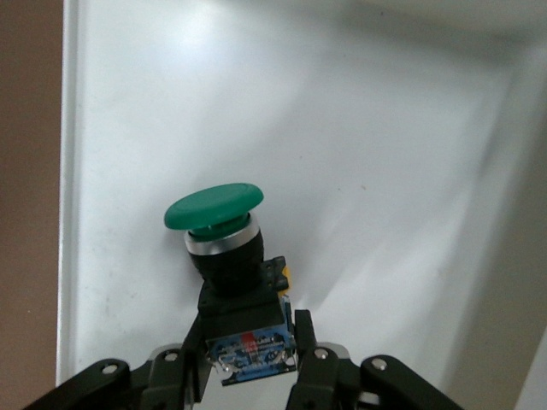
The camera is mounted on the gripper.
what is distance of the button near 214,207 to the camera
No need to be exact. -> It's roughly 12 cm from the lens.
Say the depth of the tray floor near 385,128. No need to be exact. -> It's roughly 16 cm from the lens.
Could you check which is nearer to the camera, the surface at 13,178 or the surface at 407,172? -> The surface at 407,172 is the nearer one.
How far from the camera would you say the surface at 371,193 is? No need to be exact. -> Roughly 17 cm.
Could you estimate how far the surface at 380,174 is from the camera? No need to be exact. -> I'd say 17 cm.
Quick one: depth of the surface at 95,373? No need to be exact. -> Looks like 10 cm.
